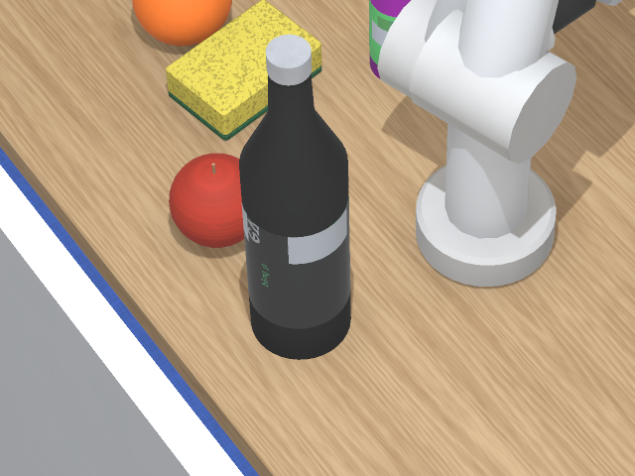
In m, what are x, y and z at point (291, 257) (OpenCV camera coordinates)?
(-0.019, 0.014, 1.670)

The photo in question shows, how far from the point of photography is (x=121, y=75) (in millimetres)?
1947

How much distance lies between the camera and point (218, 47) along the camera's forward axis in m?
1.92

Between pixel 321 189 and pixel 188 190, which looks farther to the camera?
pixel 188 190

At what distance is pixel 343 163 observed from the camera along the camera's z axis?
1637 mm

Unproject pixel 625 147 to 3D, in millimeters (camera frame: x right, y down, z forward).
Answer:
(246, -72, 1889)

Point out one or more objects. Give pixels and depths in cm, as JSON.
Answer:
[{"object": "sponge", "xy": [233, 70], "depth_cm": 190.1}]

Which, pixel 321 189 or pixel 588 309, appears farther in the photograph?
pixel 588 309

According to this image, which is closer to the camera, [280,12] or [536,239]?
[536,239]

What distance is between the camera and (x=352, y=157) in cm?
188.9

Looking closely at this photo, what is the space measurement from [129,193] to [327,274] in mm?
241

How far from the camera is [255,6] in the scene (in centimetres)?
194.4

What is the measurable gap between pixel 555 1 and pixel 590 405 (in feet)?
1.01

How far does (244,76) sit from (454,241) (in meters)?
0.23

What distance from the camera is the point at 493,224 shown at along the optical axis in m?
1.78

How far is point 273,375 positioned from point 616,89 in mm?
391

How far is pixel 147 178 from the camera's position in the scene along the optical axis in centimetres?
188.0

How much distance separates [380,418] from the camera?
1.74m
